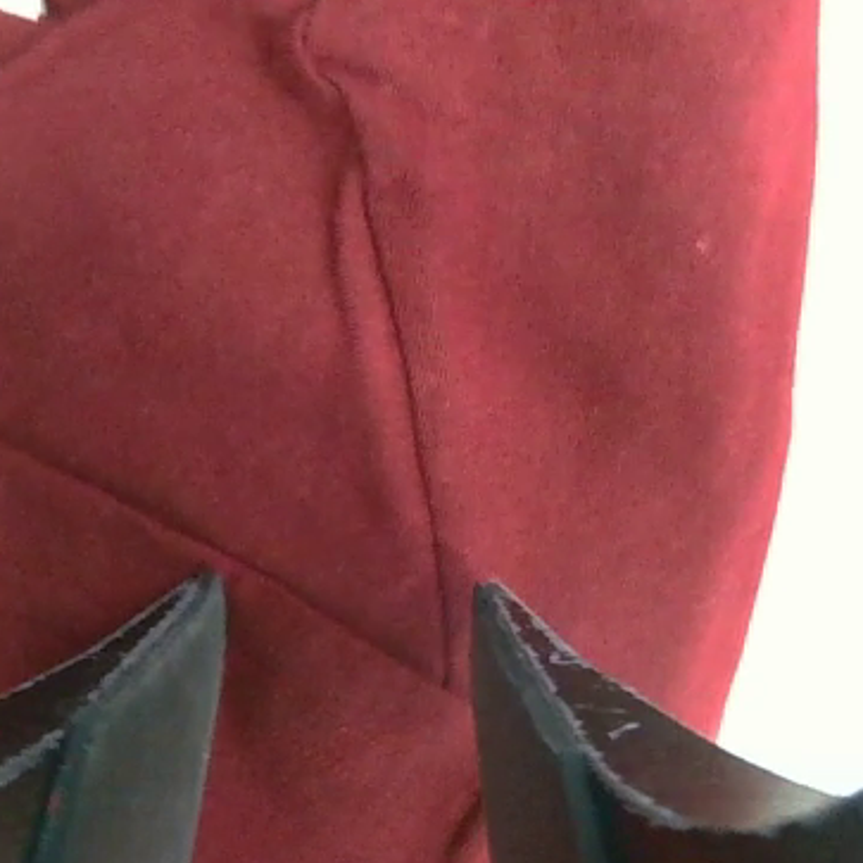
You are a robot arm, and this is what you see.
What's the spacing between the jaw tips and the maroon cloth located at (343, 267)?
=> Approximately 0.052 m
